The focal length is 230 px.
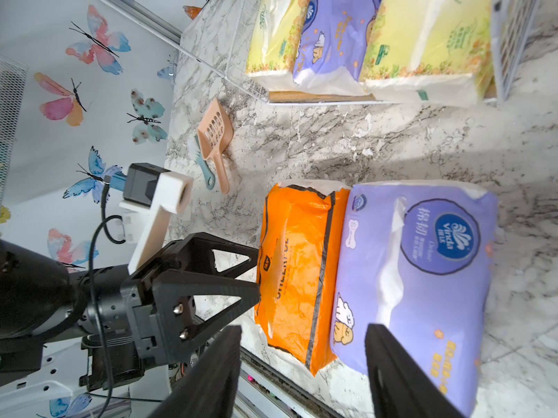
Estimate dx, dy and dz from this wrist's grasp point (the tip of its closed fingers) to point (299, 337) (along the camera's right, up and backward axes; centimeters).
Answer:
(1.0, -5.1, -10.4)

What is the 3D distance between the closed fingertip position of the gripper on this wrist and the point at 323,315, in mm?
103

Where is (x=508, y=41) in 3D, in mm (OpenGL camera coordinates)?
(143, 97, -133)

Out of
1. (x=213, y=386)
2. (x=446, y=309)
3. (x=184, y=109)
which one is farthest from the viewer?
(x=184, y=109)

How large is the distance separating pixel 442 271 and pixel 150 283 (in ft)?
0.684

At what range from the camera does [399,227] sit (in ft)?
0.512

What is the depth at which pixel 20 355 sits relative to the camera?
0.670 feet

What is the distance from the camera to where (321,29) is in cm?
24.1

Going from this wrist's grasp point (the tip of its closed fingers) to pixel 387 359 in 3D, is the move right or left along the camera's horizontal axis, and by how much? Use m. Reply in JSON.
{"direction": "right", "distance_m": 0.026}

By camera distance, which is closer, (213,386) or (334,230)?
(213,386)

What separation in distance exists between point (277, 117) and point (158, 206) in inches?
9.08

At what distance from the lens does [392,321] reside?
0.503ft

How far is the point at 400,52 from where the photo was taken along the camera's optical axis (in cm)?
17.8

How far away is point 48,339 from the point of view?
20.3 cm

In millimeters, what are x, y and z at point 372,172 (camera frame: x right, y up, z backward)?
(101, 36, -241)

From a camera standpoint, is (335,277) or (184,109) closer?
(335,277)

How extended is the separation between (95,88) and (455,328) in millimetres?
882

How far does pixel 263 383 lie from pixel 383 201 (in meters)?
0.286

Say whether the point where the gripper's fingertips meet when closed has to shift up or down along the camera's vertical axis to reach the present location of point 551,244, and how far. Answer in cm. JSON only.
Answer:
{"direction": "up", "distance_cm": 2.8}

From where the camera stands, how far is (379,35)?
0.627 feet

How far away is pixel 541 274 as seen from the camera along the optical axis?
144 millimetres

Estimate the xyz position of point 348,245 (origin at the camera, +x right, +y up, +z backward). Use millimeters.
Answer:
(55, -27, -178)

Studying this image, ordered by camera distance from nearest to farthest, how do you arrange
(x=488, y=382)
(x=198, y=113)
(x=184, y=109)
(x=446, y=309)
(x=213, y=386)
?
1. (x=213, y=386)
2. (x=446, y=309)
3. (x=488, y=382)
4. (x=198, y=113)
5. (x=184, y=109)

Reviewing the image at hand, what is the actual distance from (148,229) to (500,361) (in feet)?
0.925

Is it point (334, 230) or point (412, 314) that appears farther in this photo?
point (334, 230)

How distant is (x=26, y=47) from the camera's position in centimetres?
58.6

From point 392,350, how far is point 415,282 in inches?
3.50
